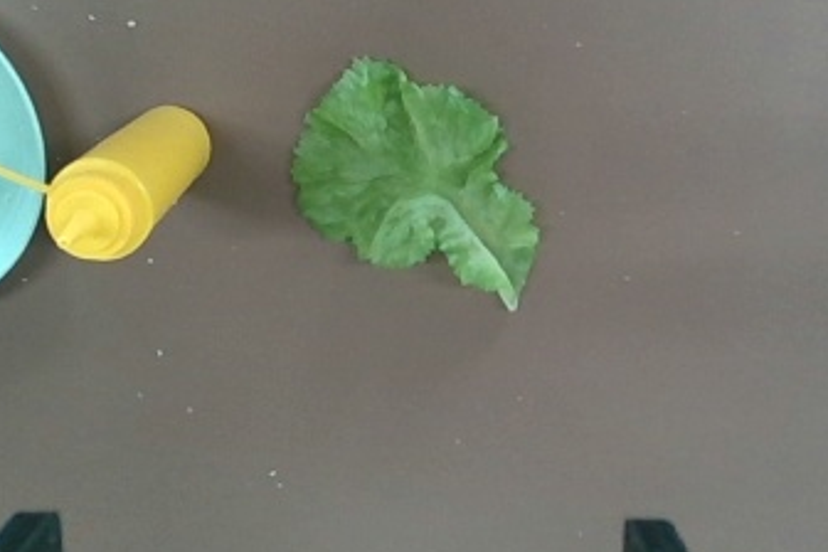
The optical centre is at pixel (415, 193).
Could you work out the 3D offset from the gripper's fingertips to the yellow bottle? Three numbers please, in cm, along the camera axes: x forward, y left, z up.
[24.8, 12.1, 5.9]
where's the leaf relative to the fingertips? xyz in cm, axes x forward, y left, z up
[38.9, 0.1, 8.3]
